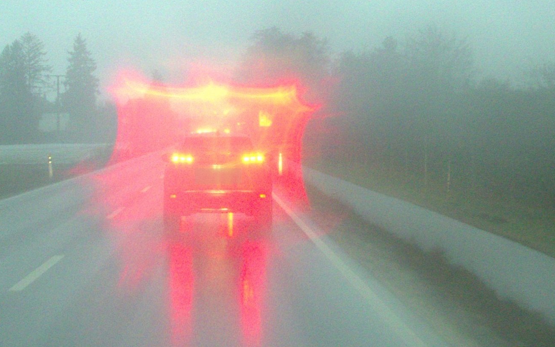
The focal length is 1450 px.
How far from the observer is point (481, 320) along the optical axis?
13500 mm

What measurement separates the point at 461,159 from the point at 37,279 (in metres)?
33.1

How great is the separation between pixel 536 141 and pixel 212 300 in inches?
879

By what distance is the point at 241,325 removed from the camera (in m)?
22.1

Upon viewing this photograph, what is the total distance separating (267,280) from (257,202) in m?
1.20

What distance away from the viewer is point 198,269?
2222cm

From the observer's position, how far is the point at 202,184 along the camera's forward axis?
2216 cm

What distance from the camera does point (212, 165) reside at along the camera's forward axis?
871 inches

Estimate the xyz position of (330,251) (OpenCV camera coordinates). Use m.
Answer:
(0.70, 1.03, 19.52)

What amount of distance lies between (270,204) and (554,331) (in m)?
10.4

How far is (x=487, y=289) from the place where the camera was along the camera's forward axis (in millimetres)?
15751

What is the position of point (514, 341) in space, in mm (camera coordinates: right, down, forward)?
(1918, 1348, 11853)

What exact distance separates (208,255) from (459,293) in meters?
7.55

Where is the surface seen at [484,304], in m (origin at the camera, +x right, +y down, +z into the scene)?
(2.05, 1.29, 14.50)

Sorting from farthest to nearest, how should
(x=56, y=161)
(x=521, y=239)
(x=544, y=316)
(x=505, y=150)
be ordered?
1. (x=56, y=161)
2. (x=505, y=150)
3. (x=521, y=239)
4. (x=544, y=316)

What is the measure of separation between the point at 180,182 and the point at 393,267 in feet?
17.2

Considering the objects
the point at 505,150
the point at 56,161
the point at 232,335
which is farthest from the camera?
the point at 56,161

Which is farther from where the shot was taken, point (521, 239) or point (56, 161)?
point (56, 161)

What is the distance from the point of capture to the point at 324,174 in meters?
22.3

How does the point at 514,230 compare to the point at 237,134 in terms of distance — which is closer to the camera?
the point at 237,134

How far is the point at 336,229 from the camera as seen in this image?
24.3m

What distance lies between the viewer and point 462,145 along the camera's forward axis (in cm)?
4715

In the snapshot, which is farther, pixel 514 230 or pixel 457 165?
pixel 457 165
